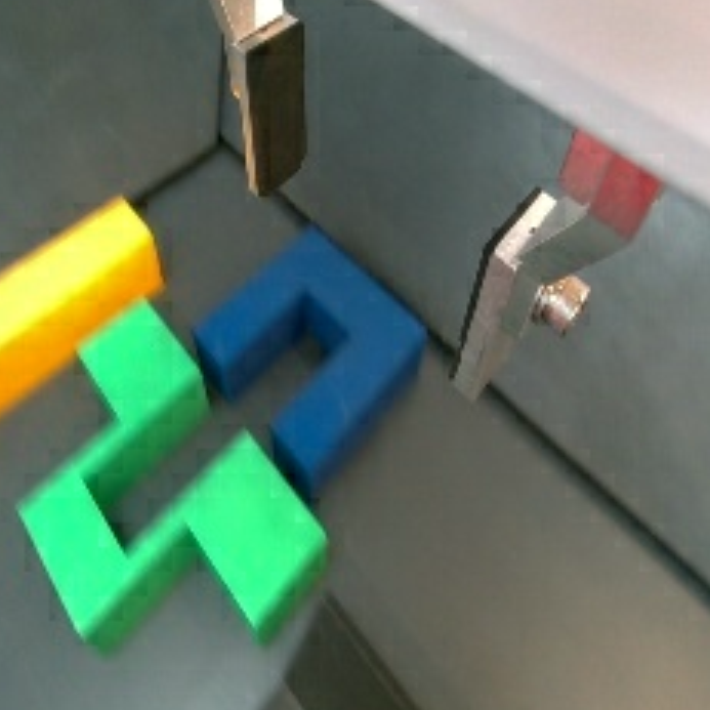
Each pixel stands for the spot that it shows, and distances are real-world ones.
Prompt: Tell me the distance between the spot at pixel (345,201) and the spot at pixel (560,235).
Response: 265mm

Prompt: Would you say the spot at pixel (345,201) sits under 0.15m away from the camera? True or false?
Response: false

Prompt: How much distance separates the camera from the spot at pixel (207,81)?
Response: 396mm

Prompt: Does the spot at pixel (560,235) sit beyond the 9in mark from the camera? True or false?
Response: false

